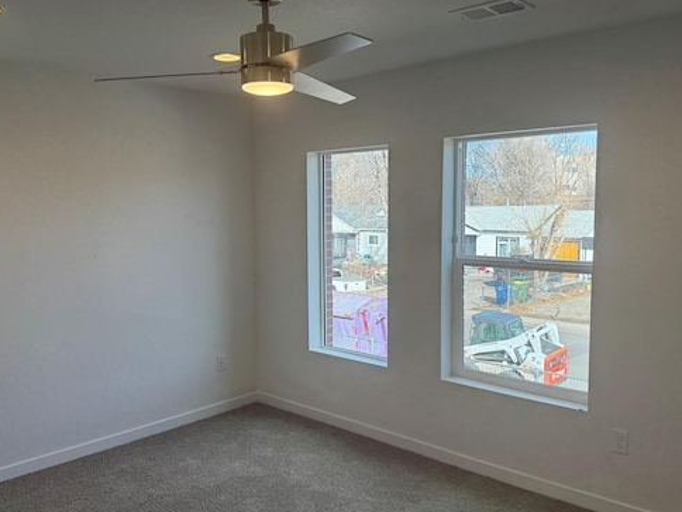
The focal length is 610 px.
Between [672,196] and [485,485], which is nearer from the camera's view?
[672,196]

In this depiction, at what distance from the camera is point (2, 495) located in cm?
322

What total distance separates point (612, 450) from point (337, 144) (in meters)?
2.42

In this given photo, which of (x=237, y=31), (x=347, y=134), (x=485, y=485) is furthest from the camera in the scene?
(x=347, y=134)

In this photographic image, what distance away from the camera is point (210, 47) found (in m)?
3.12

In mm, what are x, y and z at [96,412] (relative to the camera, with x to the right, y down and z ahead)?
(-1565, 1001, 3830)

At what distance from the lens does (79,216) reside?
3682 mm

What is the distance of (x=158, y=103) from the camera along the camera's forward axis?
4049 mm

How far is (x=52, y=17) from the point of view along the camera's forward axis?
102 inches

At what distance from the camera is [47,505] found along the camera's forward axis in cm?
312

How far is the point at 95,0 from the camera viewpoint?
7.83 ft

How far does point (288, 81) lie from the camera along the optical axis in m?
2.24

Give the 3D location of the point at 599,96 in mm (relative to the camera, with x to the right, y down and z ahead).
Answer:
(1246, -770, 3070)

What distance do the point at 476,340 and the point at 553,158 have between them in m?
1.14

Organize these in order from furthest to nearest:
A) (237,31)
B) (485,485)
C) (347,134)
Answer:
1. (347,134)
2. (485,485)
3. (237,31)

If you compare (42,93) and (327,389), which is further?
(327,389)

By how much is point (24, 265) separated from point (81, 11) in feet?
5.25

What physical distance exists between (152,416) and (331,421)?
1.25 metres

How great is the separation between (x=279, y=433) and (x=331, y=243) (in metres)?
1.39

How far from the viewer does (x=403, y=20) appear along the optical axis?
2.80 metres

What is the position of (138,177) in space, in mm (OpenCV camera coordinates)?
(-1335, -521, 3982)

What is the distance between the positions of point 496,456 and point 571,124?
185cm

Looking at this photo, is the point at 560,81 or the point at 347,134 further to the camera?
the point at 347,134
